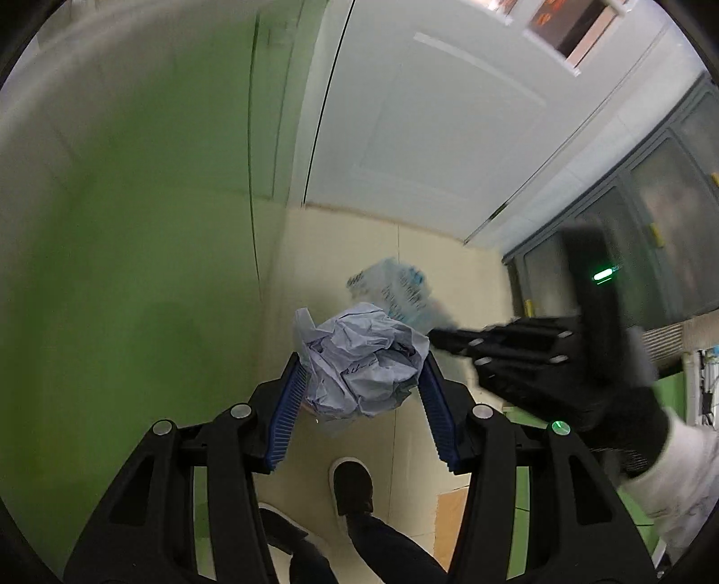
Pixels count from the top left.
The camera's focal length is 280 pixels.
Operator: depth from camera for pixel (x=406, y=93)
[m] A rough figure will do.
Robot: Maybe 0.56 meters.
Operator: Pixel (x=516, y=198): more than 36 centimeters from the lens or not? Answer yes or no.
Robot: yes
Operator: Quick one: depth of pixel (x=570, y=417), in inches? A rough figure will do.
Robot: It's about 4 inches away.
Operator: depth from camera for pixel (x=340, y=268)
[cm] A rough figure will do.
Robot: Approximately 94 centimeters.
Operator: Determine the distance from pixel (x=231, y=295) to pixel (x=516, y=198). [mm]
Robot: 974 millimeters
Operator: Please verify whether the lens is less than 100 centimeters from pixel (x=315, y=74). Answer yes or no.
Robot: yes
